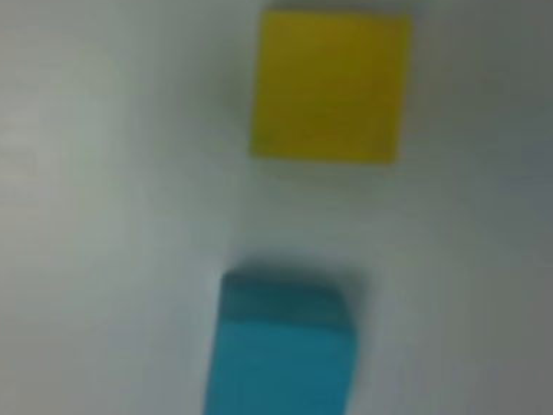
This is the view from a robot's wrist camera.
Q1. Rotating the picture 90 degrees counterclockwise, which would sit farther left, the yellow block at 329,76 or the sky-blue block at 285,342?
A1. the yellow block

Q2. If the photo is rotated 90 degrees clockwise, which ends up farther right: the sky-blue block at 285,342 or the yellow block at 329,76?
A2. the yellow block

